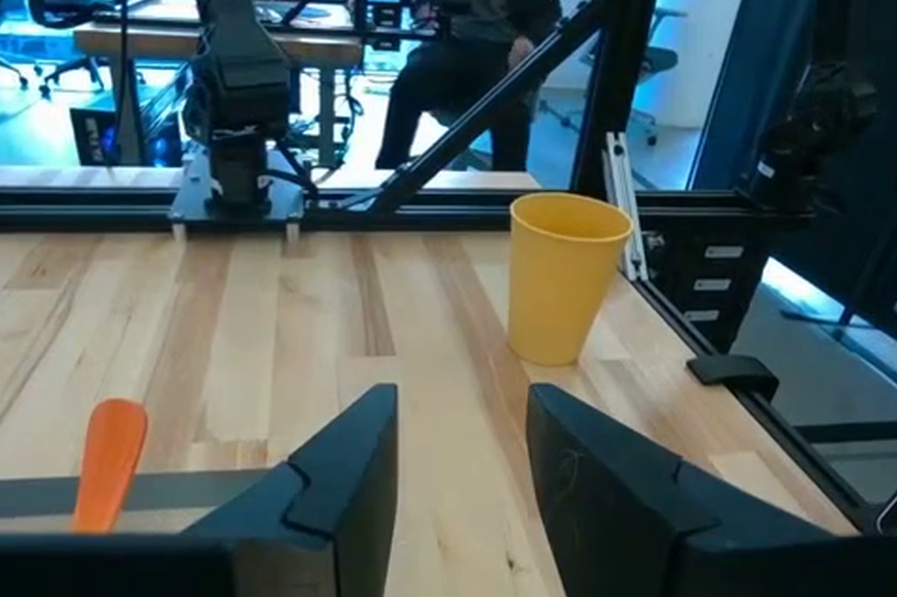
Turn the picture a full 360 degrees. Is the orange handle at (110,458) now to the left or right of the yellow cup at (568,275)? Left.
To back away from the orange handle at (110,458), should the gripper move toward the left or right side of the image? Right.
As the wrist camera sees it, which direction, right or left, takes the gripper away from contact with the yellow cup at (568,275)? Left.
